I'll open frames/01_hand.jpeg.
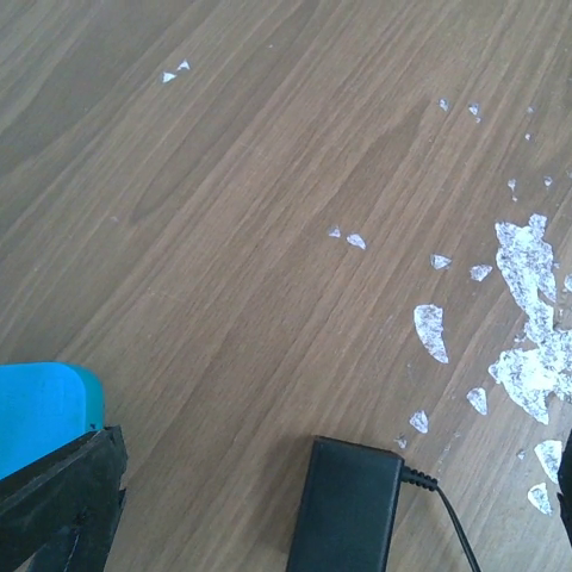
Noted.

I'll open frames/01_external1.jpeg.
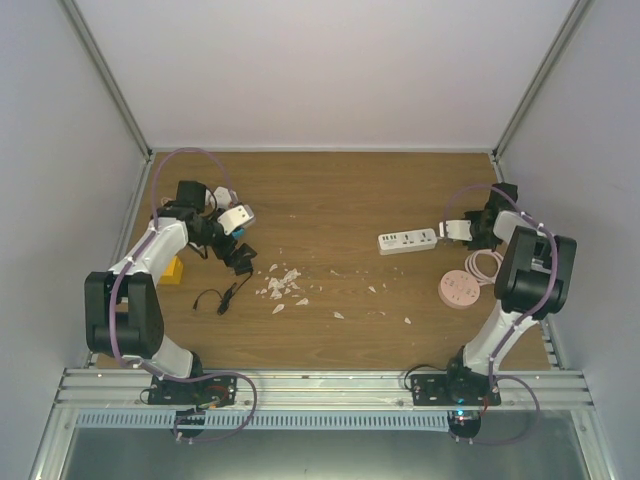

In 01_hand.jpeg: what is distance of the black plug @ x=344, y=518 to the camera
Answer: 16.5 centimetres.
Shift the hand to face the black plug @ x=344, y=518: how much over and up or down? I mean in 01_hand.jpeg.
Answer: 0.2 centimetres right, 7.2 centimetres down.
